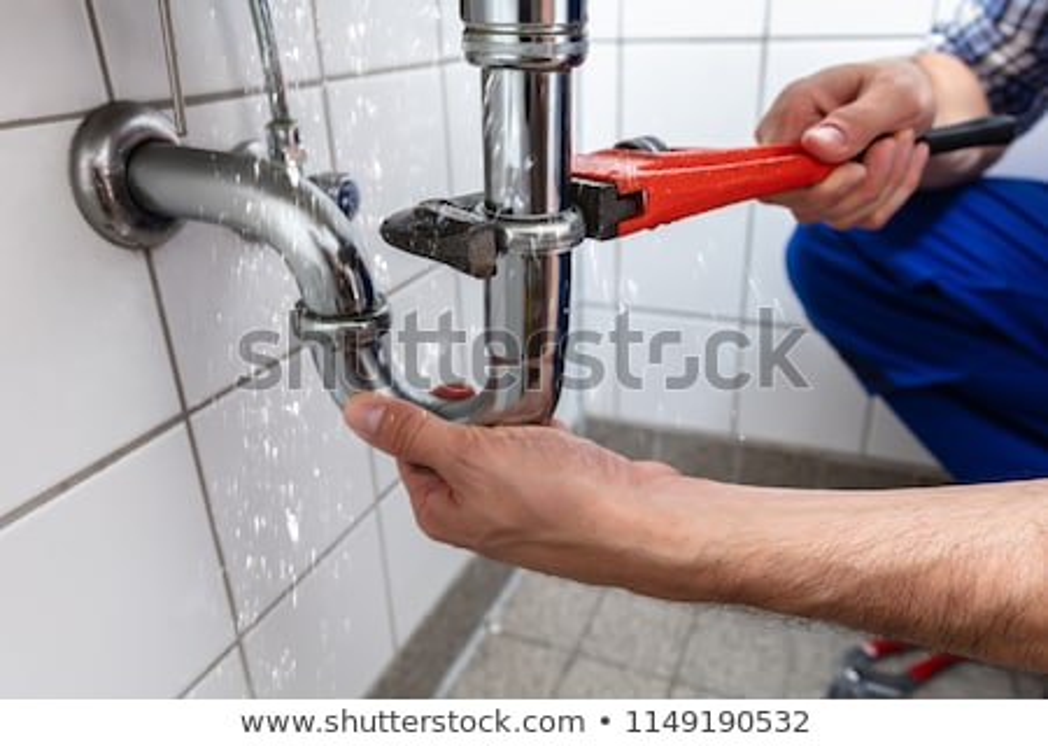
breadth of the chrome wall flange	8.0 cm
